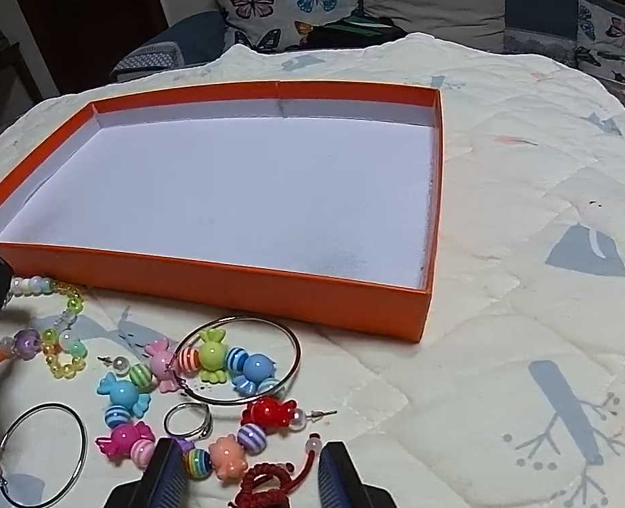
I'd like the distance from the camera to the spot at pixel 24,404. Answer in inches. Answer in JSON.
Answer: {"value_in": 5.7}
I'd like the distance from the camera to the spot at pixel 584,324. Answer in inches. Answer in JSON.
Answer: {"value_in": 5.8}
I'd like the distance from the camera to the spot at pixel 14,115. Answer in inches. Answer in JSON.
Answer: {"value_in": 90.0}
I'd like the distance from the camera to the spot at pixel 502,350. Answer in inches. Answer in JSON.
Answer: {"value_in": 5.8}
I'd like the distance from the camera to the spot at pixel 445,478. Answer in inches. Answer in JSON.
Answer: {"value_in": 4.5}
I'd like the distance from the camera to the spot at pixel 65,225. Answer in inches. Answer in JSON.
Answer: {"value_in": 9.5}
